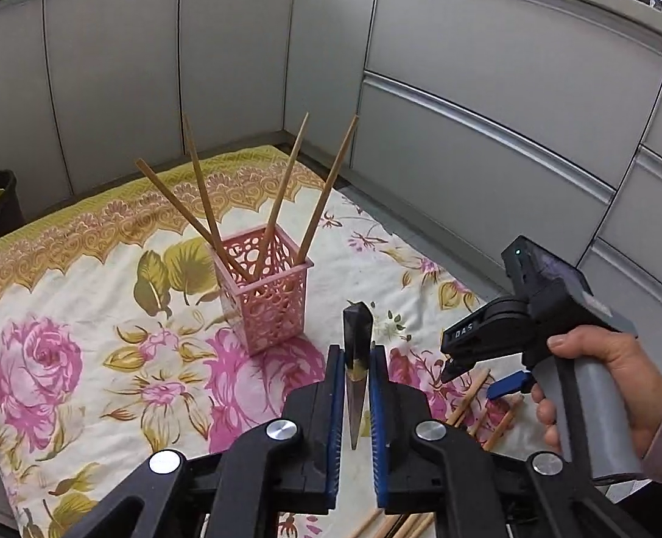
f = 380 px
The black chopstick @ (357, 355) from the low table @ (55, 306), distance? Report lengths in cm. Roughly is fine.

43 centimetres

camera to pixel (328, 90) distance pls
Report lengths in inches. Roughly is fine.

43 inches

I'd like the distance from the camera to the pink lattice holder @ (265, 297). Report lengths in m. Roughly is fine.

0.33 metres

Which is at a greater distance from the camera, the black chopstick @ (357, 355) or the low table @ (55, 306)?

the low table

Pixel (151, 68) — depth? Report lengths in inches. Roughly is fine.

35 inches

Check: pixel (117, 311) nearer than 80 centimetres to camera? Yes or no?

yes

